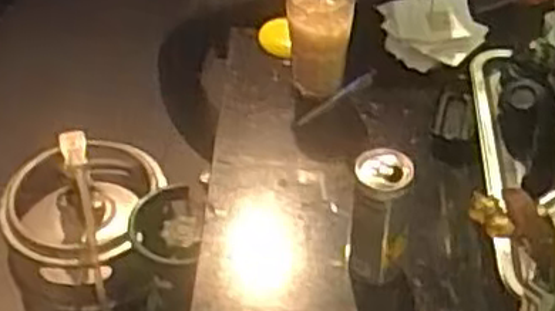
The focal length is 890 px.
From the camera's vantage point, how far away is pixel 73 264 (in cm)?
122.0

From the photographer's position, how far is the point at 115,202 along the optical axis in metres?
1.319

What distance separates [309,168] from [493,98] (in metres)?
0.248

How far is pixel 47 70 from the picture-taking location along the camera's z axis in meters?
2.251

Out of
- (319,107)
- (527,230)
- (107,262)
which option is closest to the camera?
(527,230)

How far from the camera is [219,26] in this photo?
1201 mm

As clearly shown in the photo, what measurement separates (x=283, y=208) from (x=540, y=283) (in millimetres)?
325

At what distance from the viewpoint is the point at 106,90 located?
86.43 inches

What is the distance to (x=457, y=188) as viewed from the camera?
0.984 metres

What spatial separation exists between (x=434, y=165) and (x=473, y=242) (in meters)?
0.097

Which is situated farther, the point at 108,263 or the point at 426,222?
the point at 108,263

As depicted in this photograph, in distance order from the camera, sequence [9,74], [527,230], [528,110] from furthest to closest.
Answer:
[9,74] > [528,110] > [527,230]

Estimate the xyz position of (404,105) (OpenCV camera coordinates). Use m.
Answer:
(0.152, -0.059, 1.055)

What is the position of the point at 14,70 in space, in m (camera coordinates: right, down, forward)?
(-0.649, -0.211, 2.264)

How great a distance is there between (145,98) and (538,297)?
1543 millimetres

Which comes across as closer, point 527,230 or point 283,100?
point 527,230

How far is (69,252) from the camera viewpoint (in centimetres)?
120.4

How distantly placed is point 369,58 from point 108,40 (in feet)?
3.974

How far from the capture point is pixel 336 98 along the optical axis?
106.8 centimetres

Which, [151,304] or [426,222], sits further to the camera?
[151,304]

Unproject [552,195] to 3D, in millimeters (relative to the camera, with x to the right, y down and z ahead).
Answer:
(217, 31, 689)

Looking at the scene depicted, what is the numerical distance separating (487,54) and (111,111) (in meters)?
1.293

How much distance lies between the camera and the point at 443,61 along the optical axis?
108.7cm
